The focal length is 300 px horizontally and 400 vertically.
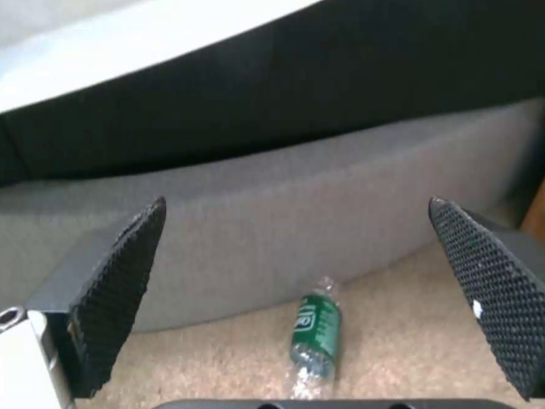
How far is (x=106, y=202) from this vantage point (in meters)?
0.334

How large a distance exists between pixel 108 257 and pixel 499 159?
1.800 feet

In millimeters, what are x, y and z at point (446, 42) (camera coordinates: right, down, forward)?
(192, -135, 329)

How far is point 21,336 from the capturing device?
0.203ft

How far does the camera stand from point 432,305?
1.455ft

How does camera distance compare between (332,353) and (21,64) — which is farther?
(332,353)

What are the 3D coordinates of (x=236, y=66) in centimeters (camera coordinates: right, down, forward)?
(-3.6, -10.1, 29.1)

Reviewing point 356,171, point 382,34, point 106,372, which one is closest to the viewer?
point 106,372

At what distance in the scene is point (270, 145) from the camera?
1.184 ft

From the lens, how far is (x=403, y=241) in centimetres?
46.7

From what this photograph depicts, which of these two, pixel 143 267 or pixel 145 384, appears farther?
pixel 145 384

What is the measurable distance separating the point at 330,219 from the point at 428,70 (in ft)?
0.581

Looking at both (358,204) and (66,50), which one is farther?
(358,204)

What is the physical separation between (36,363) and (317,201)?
1.106 feet

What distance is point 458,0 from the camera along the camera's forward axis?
0.992ft

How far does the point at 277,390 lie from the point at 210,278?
0.139 meters

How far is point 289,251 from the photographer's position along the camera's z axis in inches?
15.87

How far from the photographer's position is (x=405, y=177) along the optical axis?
405 millimetres

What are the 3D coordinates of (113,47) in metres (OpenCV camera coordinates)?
(-0.117, -0.086, 0.216)

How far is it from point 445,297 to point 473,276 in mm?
416

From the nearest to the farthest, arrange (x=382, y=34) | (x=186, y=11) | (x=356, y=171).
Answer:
(x=186, y=11) < (x=382, y=34) < (x=356, y=171)

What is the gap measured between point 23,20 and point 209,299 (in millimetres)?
299

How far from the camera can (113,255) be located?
0.277 ft
